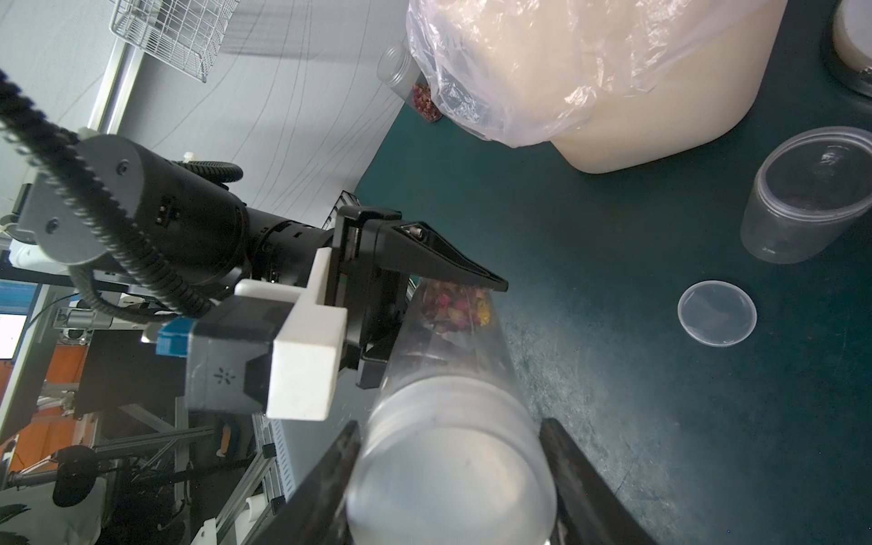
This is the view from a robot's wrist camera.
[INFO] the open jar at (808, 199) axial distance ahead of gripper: 13.3 centimetres.
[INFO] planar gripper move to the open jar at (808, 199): Right 23.2 centimetres, up 3.5 centimetres.
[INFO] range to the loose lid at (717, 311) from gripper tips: 31.1 centimetres.
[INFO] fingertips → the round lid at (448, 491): 2.6 centimetres.
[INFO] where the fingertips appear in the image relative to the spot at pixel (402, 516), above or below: Above.
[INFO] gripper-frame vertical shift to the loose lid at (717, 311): Down 7.4 centimetres.
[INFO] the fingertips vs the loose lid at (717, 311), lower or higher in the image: Lower.
